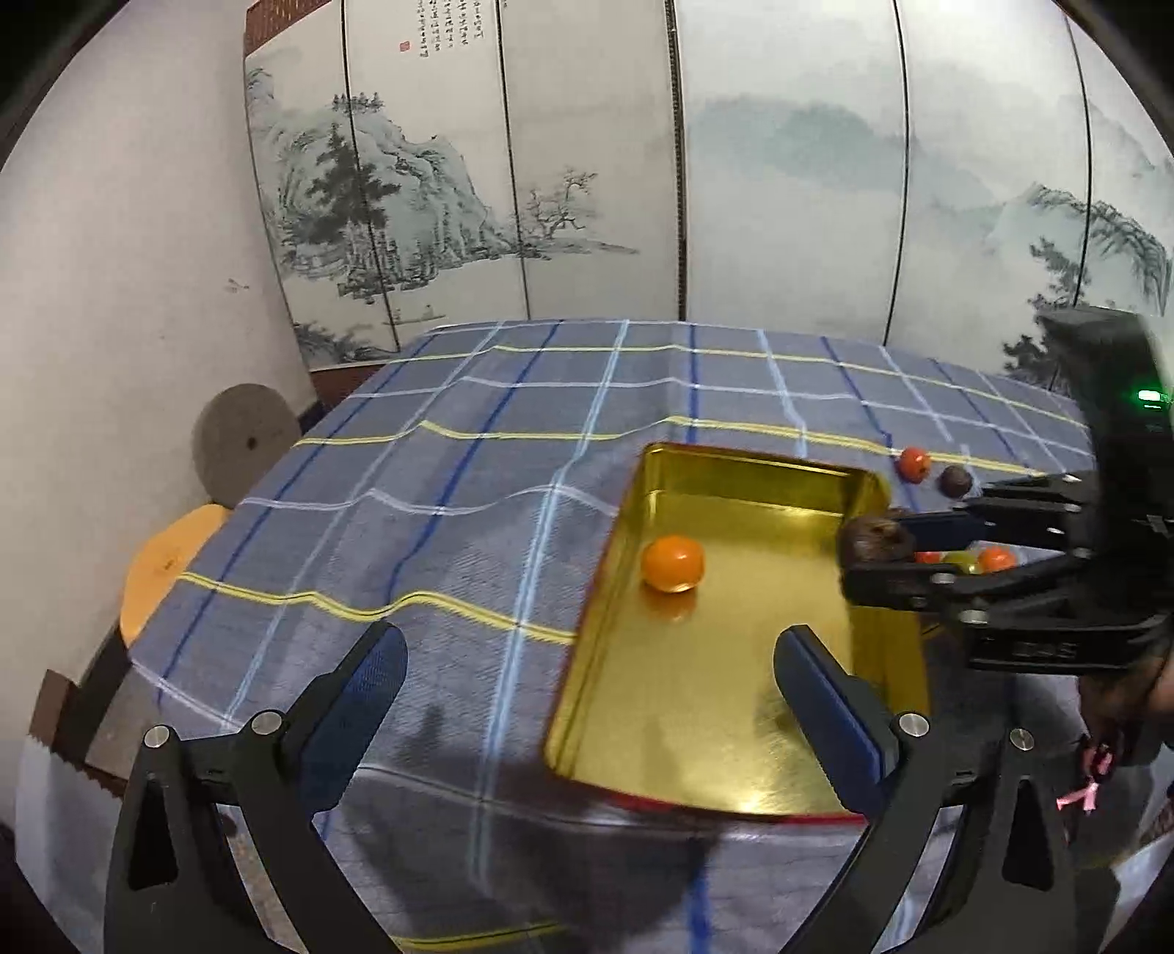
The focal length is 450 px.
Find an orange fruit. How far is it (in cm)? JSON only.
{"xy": [670, 561], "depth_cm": 25.8}
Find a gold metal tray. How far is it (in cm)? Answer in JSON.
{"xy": [670, 707], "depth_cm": 21.7}
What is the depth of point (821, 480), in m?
0.298
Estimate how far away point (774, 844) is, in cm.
15.1
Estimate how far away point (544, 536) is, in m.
0.298
